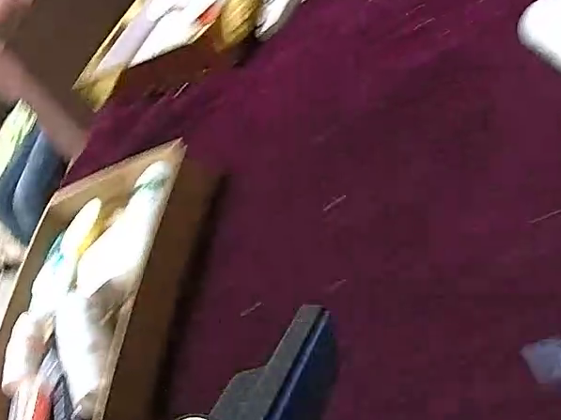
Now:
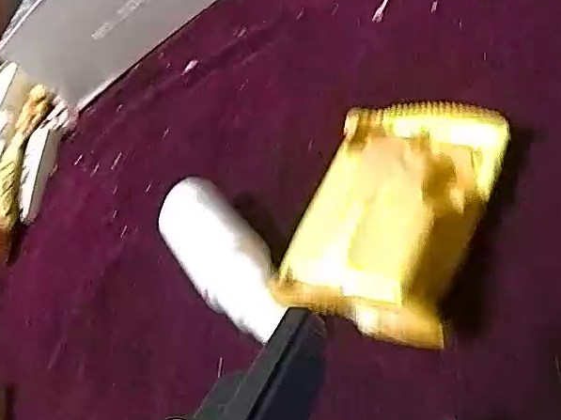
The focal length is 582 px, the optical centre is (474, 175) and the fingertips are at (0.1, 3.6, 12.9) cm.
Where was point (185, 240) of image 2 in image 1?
[557, 36]
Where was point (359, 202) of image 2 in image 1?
out of view
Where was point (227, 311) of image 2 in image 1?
out of view
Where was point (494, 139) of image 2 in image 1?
out of view
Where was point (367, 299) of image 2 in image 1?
out of view
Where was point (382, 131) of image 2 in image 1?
out of view
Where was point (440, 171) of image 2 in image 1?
out of view
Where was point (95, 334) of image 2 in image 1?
[390, 121]
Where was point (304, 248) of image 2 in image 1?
out of view
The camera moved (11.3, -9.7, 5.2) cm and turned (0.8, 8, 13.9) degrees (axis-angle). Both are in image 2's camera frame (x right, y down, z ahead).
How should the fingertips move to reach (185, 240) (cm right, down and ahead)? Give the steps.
Match in image 1: (557, 36)
Lens distortion: too large to triangulate
Depth ≈ 21.7 cm
Right of the camera ≈ -11.8 cm
Down from the camera ≈ 2.7 cm
Offset = (right, down, depth) - fingertips = (-11.8, 2.7, 21.7) - (0.1, 3.6, 12.9) = (-11.9, -0.9, 8.8) cm
Would closing now pinch that exact spot? no
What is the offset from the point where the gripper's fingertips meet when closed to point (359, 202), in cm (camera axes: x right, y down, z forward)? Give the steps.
Match in image 1: out of view, so can't triangulate
Depth ≈ 17.9 cm
Right of the camera = (x - centre x) * depth / focal length = (359 - 474) * 17.9 / 582 = -3.5 cm
Down from the camera = (y - centre y) * depth / focal length = (202 - 175) * 17.9 / 582 = 0.8 cm
Offset = (right, down, depth) - fingertips = (-3.5, 0.8, 17.9) - (0.1, 3.6, 12.9) = (-3.6, -2.8, 5.0) cm
Would closing now pinch that exact spot? no
